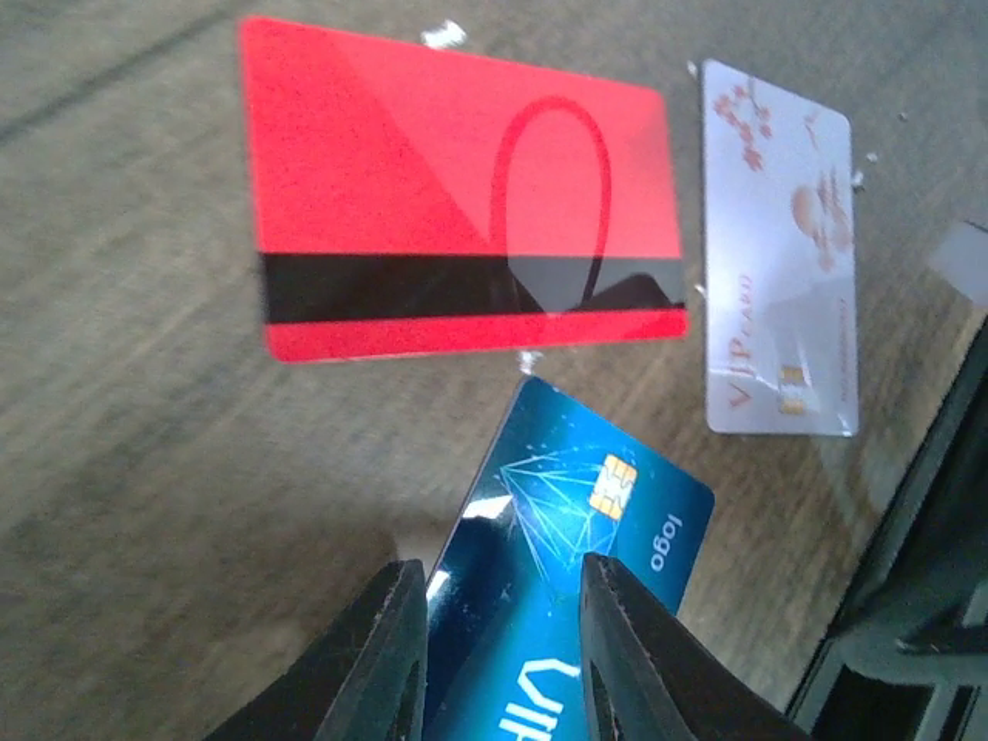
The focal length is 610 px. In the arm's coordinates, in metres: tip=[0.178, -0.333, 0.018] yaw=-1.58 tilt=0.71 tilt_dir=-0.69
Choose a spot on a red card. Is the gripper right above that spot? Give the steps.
Red card: pixel (454, 201)
Going straight down, the gripper lands at: (478, 583)
Offset right in the image: about -0.005 m
Offset up in the image: about 0.066 m
Image right, in the arm's axes = (cos(yaw), sin(yaw)) = (cos(-1.58), sin(-1.58)) = (-0.009, -1.000)
Image up, in the arm's axes = (-sin(yaw), cos(yaw)) = (1.000, -0.009)
Move = offset right * image right + offset up * image up = -0.005 * (-0.009, -1.000) + 0.066 * (1.000, -0.009) = (0.066, 0.004) m
Target = tip + move = (0.178, -0.333) + (0.066, 0.004) = (0.244, -0.329) m
Distance to move = sqrt(0.066^2 + 0.004^2) = 0.066 m
Lined up (within 0.02 m)? 0.066 >= 0.02, so no
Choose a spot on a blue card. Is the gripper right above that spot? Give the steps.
Blue card: pixel (567, 487)
Going straight down, the gripper lands at: (478, 583)
Offset right in the image: about 0.019 m
Offset up in the image: about 0.015 m
Image right, in the arm's axes = (cos(yaw), sin(yaw)) = (cos(-1.58), sin(-1.58)) = (-0.009, -1.000)
Image up, in the arm's axes = (-sin(yaw), cos(yaw)) = (1.000, -0.009)
Move = offset right * image right + offset up * image up = 0.019 * (-0.009, -1.000) + 0.015 * (1.000, -0.009) = (0.015, -0.019) m
Target = tip + move = (0.178, -0.333) + (0.015, -0.019) = (0.193, -0.352) m
Distance to move = sqrt(0.015^2 + (-0.019)^2) = 0.024 m
Lined up (within 0.02 m)? 0.024 >= 0.02, so no
